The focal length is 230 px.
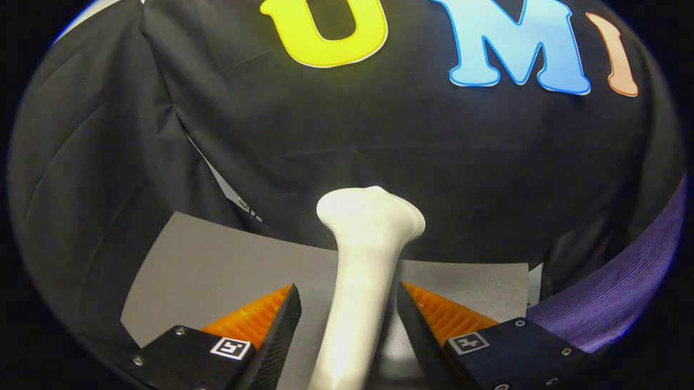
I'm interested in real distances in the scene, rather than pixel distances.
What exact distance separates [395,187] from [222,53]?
0.700 meters

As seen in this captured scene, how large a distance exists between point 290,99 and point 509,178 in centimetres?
66.8

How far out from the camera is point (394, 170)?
0.656 m

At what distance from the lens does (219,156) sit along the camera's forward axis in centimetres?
74.2

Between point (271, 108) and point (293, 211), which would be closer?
point (271, 108)

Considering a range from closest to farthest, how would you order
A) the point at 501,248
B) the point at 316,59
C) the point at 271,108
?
the point at 316,59 < the point at 271,108 < the point at 501,248

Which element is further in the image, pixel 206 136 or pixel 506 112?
pixel 206 136

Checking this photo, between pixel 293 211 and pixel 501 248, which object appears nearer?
pixel 501 248

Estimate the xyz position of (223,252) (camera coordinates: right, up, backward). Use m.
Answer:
(-0.165, -0.089, -0.273)

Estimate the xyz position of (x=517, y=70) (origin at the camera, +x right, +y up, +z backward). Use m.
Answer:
(0.375, 0.308, -0.331)

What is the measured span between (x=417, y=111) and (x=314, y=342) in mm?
566

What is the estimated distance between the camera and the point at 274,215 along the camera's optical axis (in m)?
0.939

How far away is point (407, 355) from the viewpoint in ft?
0.485

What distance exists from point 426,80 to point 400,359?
1.903ft

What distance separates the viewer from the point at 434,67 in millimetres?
426

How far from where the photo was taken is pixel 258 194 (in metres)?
0.871

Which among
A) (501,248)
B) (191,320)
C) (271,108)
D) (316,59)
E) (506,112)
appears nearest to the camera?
(191,320)

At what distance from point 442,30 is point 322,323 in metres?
0.610

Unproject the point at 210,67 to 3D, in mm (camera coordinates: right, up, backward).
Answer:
(-404, 434, -502)

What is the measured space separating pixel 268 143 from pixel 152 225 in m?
0.561

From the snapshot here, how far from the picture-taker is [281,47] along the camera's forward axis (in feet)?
1.537

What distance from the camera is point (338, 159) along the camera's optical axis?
70.1 cm

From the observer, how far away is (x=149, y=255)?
30.1 cm
